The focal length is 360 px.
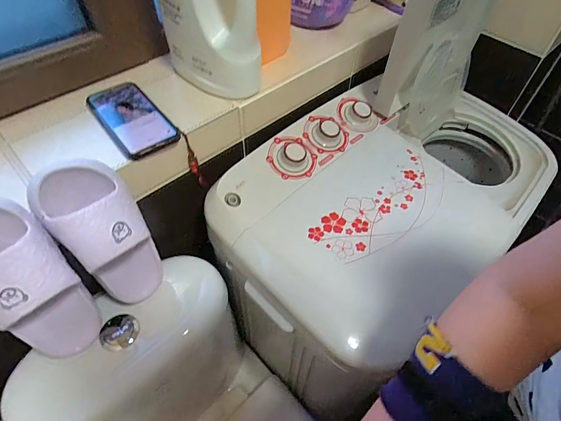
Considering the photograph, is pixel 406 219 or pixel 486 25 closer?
pixel 406 219

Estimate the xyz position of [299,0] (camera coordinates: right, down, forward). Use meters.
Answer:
(0.036, -0.398, 0.685)

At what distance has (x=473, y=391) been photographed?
331mm

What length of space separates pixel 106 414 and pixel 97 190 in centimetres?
34.3

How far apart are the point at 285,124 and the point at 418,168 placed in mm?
260

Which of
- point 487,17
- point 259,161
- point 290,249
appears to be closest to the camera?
point 290,249

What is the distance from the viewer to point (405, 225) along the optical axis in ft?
1.918

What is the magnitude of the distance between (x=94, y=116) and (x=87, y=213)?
0.642 ft

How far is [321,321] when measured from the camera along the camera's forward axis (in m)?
0.569

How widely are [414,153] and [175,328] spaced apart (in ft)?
1.806

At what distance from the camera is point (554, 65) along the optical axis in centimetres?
94.9

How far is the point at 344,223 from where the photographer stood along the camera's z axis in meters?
0.585

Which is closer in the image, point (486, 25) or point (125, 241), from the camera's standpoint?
point (125, 241)

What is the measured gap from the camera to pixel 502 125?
81.9 cm

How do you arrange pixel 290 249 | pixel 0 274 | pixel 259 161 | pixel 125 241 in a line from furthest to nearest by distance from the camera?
pixel 259 161, pixel 290 249, pixel 125 241, pixel 0 274

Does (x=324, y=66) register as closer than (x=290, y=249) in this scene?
No

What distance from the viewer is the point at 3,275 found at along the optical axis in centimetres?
40.1

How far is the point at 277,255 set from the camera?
561mm

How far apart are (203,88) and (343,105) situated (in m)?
0.283

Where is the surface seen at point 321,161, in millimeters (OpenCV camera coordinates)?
(75, -90, 654)

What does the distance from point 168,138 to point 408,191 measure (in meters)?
0.402

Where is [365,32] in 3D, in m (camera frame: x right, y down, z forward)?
(0.194, -0.403, 0.809)

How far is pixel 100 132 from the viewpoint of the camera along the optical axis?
0.545 meters
